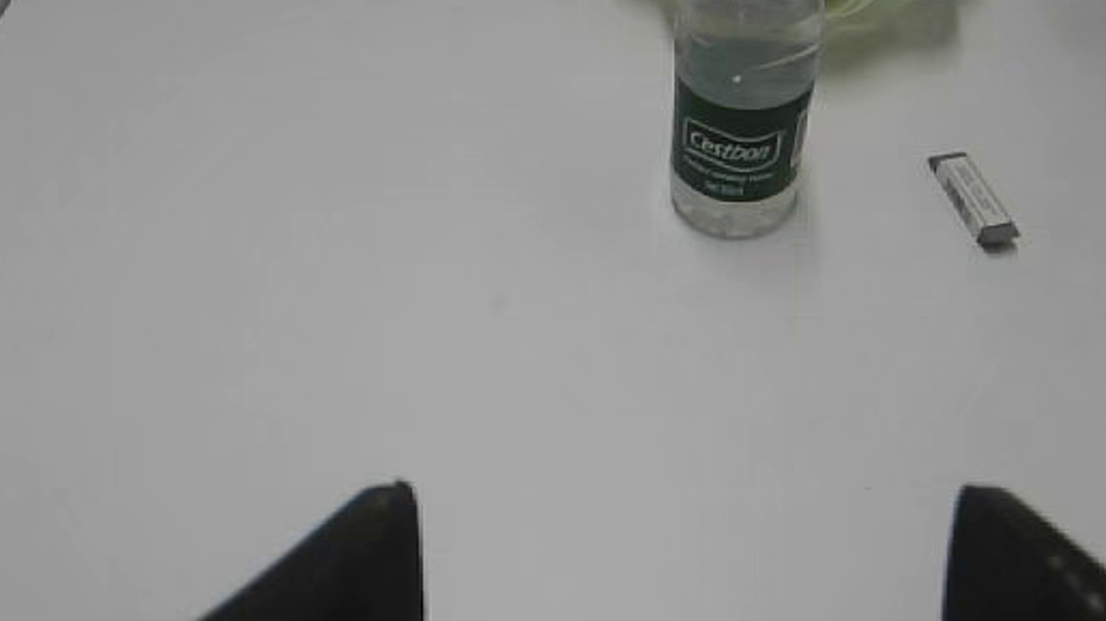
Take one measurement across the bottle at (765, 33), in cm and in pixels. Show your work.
True size ≈ 5.6 cm
Endpoints: (677, 22), (819, 40)
Size in the image = √((819 - 677)² + (40 - 22)²) = 143 px
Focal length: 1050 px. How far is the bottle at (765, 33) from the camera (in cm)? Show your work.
Depth = focal length × true size / size in the image = 1050 × 5.6 / 143 = 41.1 cm
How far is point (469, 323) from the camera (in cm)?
44.2
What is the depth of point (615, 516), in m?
0.385
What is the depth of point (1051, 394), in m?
0.428
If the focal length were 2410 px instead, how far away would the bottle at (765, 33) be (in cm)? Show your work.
Depth = focal length × true size / size in the image = 2410 × 5.6 / 143 = 94.4 cm
